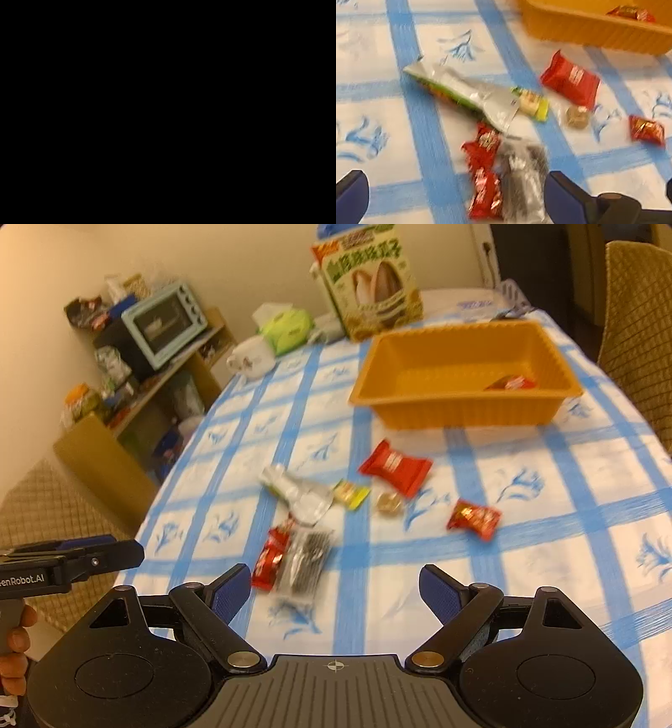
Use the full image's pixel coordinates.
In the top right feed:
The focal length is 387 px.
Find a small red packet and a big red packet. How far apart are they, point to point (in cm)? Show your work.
Small red packet: at (647, 130), depth ≈ 37.3 cm
Big red packet: at (569, 78), depth ≈ 39.1 cm
Difference in the image plane ≈ 10.1 cm
Depth difference = 39.1 - 37.3 = 1.8 cm
Total distance = √(difference in the image plane² + depth difference²) = √(10.1² + 1.8²) = 10.3 cm
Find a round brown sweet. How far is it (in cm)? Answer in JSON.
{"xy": [576, 117], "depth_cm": 37.5}
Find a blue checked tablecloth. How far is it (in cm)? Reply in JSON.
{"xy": [343, 46], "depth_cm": 40.0}
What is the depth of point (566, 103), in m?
0.401
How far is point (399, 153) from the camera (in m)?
0.323
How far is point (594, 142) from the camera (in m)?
0.370
